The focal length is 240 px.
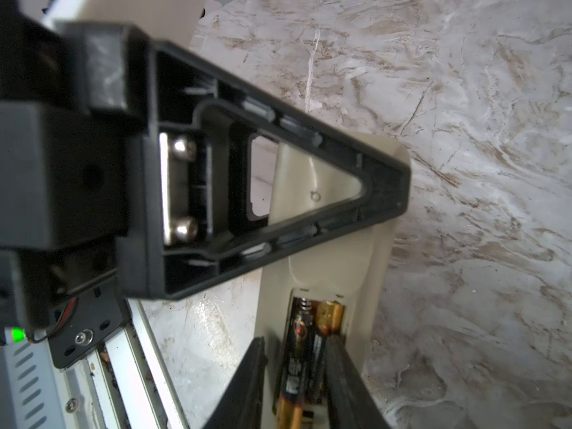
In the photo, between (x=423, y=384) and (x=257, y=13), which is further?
(x=257, y=13)

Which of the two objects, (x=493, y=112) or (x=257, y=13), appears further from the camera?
(x=257, y=13)

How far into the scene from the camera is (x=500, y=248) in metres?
0.223

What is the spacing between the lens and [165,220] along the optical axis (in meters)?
0.066

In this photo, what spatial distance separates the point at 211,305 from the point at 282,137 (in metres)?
0.210

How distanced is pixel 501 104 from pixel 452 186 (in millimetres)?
126

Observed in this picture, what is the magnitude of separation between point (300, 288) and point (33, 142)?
79 millimetres

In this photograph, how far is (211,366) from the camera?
0.221 m

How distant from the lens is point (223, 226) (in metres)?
0.081

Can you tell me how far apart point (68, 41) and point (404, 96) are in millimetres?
329

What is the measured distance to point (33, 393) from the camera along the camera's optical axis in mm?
231

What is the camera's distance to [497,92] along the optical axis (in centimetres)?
28.2

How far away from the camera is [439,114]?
0.281 meters

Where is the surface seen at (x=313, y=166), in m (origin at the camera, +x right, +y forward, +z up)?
(0.009, 0.082, 0.015)

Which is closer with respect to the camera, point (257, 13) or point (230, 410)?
point (230, 410)

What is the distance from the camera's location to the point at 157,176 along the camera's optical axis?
0.064 m

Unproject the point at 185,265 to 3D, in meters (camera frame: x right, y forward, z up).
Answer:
(-0.030, 0.073, -0.014)

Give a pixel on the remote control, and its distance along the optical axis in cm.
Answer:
(332, 267), 8.8 cm
